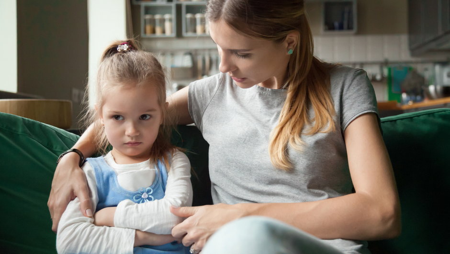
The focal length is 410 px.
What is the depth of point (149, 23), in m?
5.270
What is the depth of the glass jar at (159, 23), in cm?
526.6
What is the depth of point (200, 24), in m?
5.117
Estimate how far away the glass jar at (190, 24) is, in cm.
517.6
